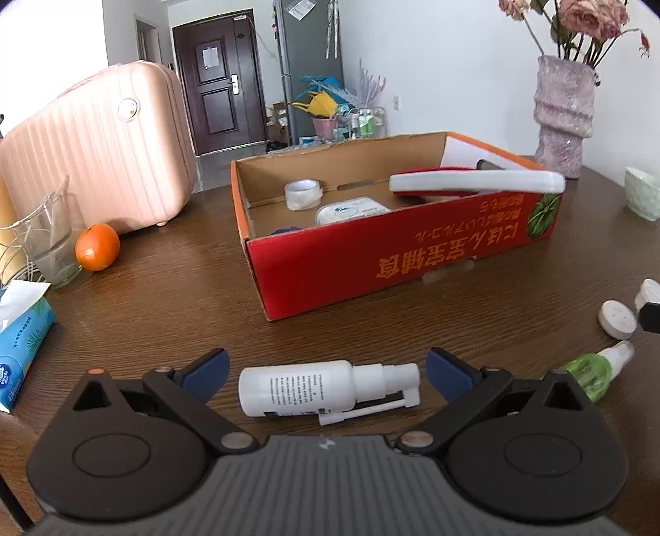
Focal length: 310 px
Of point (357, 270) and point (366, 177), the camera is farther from point (366, 177).
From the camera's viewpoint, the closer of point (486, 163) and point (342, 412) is point (342, 412).
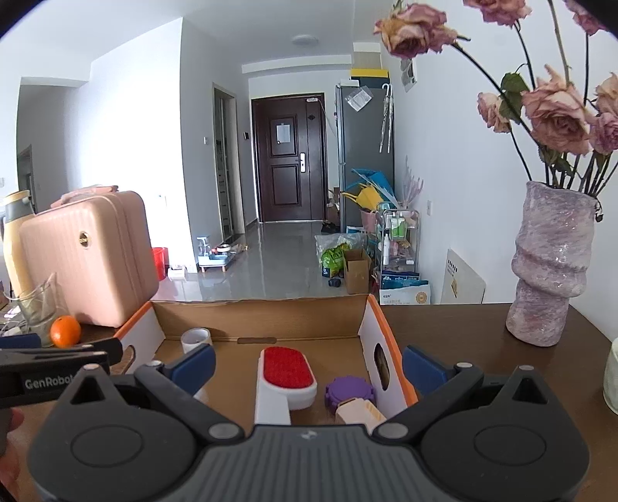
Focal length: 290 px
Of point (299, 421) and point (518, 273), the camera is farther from point (518, 273).
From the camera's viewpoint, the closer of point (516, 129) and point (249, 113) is point (516, 129).
